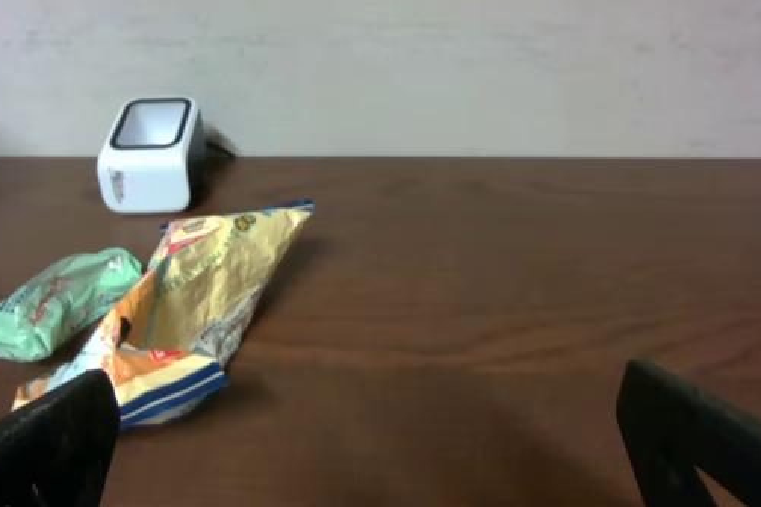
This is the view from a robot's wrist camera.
Operator: What is the remaining forward travel for the fingers to reach the teal packet?
A: 397 millimetres B: 734 millimetres C: 1358 millimetres D: 215 millimetres
Robot: D
Operator: The teal packet, relative to the gripper: left side or right side?
A: right B: left
Robot: B
Operator: What is the distance that the fingertips are from the snack bag @ (194, 289)?
A: 154 millimetres B: 447 millimetres C: 90 millimetres D: 262 millimetres
Robot: D
